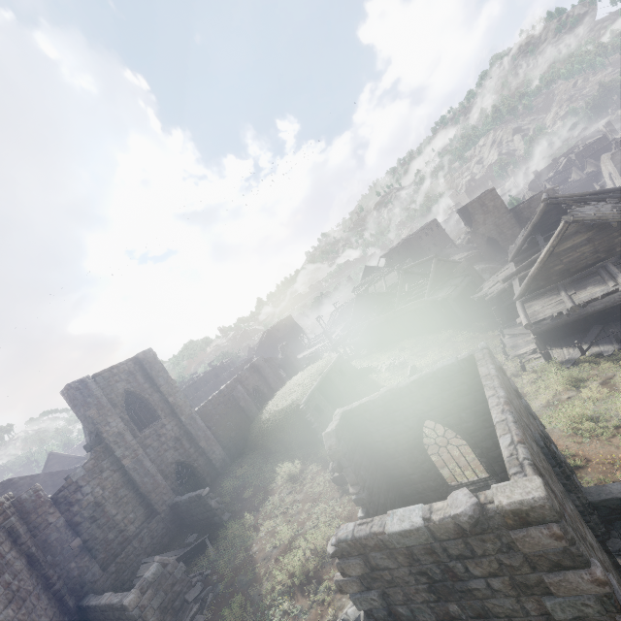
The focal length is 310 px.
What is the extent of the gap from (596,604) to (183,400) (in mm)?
23697

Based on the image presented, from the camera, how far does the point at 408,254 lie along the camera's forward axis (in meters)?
60.9

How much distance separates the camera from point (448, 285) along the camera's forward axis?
3045 cm

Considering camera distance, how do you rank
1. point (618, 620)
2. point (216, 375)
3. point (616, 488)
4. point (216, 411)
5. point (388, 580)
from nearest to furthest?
point (618, 620), point (388, 580), point (616, 488), point (216, 411), point (216, 375)

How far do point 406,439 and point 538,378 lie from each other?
32.2 feet

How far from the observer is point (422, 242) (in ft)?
198

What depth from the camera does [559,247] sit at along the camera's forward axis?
1758 cm

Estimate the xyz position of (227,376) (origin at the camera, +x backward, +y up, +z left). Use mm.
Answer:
(-47438, -10155, 12675)

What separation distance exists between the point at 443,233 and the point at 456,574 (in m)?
67.3

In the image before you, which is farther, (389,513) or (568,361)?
(568,361)

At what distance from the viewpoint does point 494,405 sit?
6.92m

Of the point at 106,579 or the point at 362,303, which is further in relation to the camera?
the point at 362,303

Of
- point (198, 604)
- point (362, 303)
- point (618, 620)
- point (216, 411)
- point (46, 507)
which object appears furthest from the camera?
point (362, 303)

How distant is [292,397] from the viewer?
2292 centimetres

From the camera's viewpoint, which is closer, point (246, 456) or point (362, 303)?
point (246, 456)

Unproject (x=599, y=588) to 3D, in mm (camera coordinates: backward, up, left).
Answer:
(-4504, -4032, -4187)

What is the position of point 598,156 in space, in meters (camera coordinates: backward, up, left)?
(-70.56, 34.95, -65.38)

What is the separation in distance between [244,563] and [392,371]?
17065mm

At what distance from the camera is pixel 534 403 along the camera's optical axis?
607 inches

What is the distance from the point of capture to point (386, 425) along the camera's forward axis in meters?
11.4

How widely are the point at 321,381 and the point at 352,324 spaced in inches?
730

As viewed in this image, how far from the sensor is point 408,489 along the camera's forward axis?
1186cm

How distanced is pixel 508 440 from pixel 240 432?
24.0 metres
